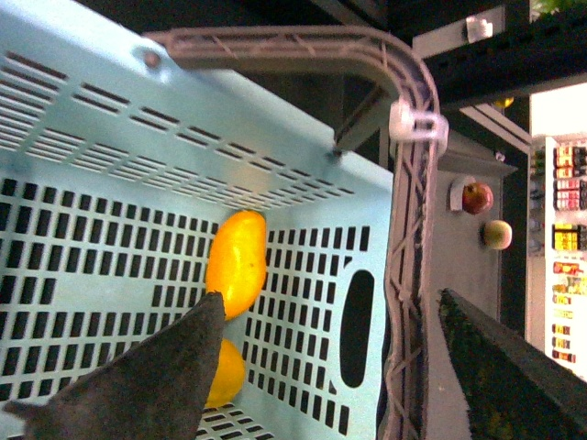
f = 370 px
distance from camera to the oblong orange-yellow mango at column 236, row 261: 372 millimetres
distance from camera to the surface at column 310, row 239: 379 millimetres
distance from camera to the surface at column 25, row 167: 281 millimetres
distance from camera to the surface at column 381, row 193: 315 millimetres
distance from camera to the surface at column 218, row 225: 403 millimetres
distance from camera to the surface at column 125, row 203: 335 millimetres
